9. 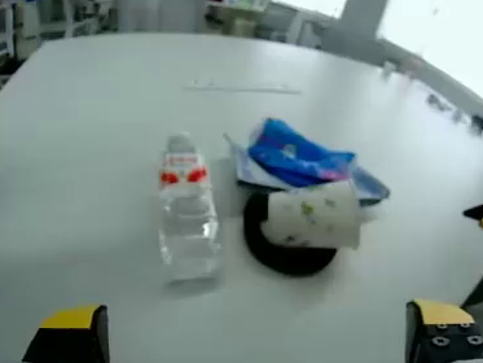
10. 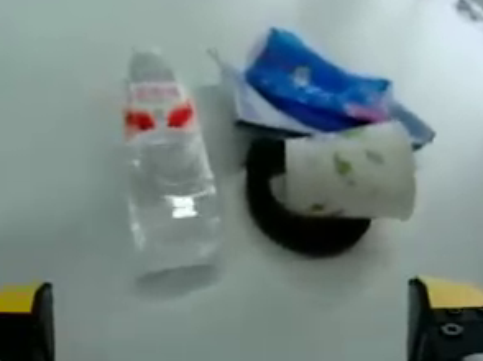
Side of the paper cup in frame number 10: right.
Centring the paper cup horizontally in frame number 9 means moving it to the left.
